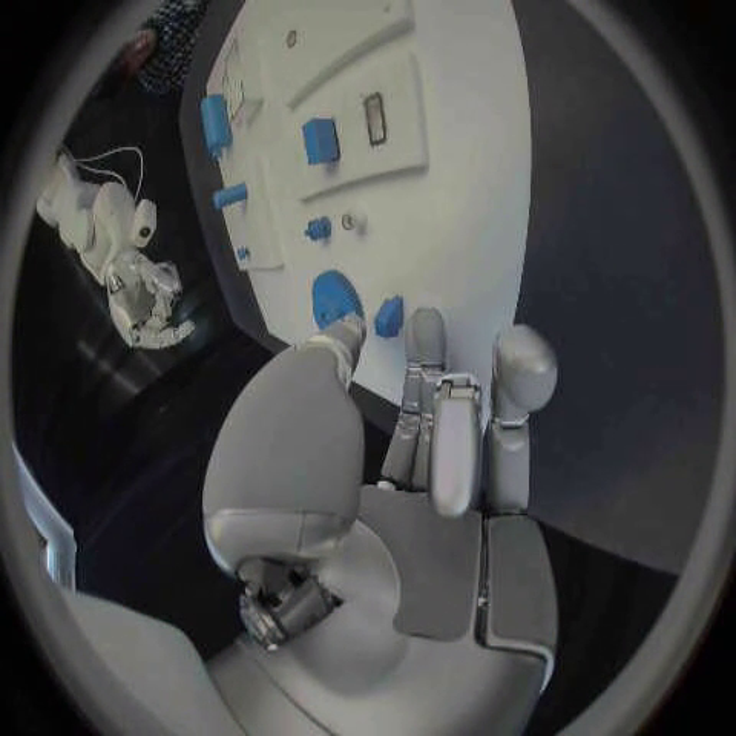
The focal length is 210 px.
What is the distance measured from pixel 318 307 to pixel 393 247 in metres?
0.090

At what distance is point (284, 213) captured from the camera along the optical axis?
0.183 m

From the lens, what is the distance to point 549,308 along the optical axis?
9.2cm

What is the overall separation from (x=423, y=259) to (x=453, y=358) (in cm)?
6.5

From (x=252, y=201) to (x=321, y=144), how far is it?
0.163 meters

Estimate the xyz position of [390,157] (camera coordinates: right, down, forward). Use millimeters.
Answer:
(11, -95, 94)

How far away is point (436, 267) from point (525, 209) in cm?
6.3

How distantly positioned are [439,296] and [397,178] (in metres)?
0.068

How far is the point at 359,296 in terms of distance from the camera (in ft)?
0.604

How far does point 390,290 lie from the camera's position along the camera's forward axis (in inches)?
6.33

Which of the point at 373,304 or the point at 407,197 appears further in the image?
the point at 373,304

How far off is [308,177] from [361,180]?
0.163ft

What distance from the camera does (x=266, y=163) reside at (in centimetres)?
15.6

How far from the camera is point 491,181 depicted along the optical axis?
0.253 ft

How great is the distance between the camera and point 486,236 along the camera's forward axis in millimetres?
96

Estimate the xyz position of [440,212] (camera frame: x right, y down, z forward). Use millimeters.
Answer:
(40, -73, 104)

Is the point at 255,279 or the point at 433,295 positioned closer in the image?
the point at 433,295

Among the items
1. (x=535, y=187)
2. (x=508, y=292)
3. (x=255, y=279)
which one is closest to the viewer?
(x=535, y=187)

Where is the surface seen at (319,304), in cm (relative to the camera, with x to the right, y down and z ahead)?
(-4.8, -5.0, 19.2)

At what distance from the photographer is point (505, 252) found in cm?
9.4

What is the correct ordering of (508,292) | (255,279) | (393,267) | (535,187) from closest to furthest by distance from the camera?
(535,187) < (508,292) < (393,267) < (255,279)

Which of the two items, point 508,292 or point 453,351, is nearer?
point 508,292

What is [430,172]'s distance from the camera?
0.093 meters
